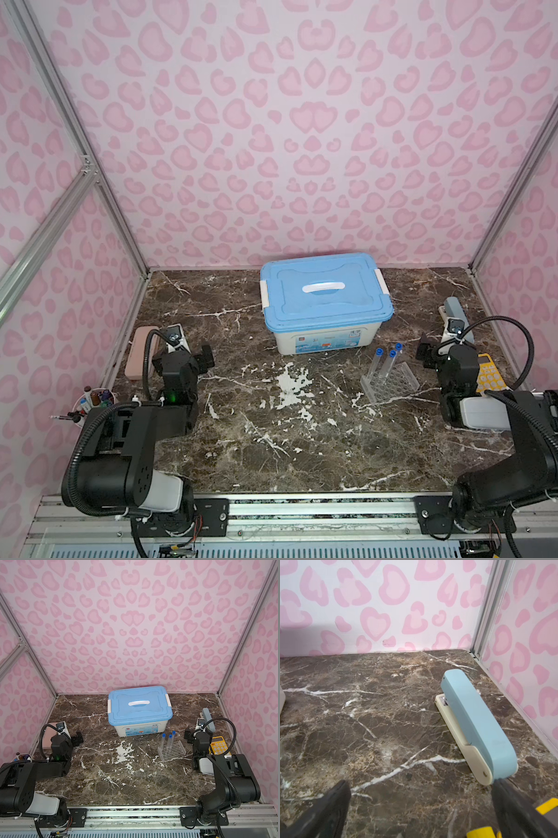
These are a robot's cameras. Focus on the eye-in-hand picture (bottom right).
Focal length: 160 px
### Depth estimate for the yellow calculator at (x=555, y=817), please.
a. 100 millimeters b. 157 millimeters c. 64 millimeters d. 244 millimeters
b

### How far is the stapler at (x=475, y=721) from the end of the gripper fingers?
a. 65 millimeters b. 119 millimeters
b

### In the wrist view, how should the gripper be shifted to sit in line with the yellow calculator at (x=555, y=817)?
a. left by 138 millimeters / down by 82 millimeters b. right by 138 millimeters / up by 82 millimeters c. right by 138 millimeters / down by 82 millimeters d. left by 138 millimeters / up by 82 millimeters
c

